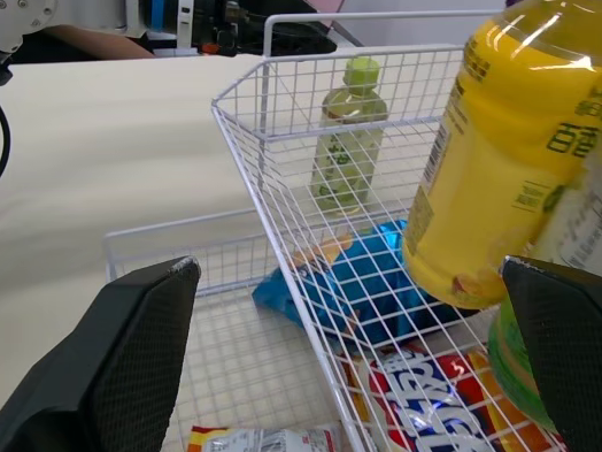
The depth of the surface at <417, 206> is 20.5 cm.
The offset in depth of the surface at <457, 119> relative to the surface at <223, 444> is -10.2 cm.
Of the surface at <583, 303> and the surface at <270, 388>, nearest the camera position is the surface at <583, 303>.
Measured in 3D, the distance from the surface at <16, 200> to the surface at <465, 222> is 41.7 cm.
